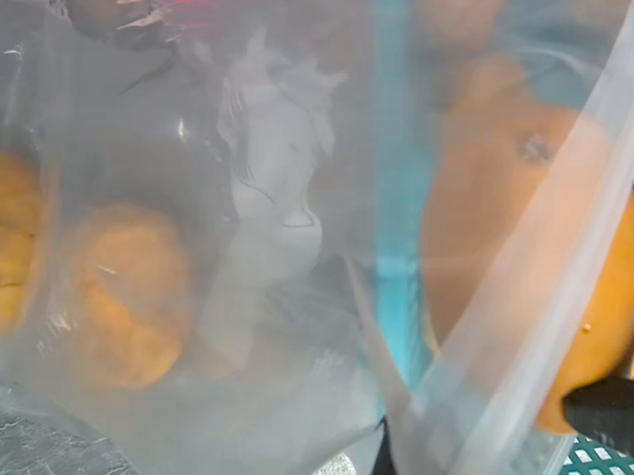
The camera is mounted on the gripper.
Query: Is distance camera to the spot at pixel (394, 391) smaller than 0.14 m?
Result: yep
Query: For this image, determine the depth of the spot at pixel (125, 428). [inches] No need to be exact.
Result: around 13 in
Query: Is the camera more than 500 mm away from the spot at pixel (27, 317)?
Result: nope
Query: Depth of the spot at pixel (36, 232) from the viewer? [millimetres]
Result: around 316 mm
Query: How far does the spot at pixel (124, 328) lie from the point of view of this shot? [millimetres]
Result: around 311 mm
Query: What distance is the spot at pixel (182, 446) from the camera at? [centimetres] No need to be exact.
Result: around 32 cm
